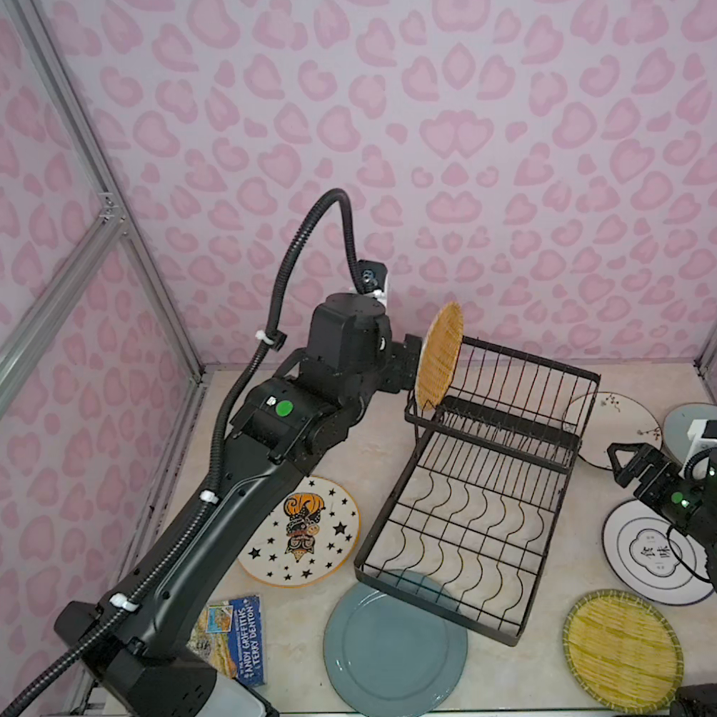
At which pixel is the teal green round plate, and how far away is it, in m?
(408, 665), 0.814 m
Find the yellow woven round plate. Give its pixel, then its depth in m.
(625, 653), 0.823 m
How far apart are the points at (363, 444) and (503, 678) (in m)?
0.500
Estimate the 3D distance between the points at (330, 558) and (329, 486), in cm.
14.3
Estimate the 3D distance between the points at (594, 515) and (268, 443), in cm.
69.9
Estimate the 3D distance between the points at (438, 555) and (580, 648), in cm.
26.3
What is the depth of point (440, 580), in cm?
89.4
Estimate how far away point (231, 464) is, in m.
0.446
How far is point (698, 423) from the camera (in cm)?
71.3
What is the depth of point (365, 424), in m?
1.126
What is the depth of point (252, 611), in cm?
84.4
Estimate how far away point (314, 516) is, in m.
0.975
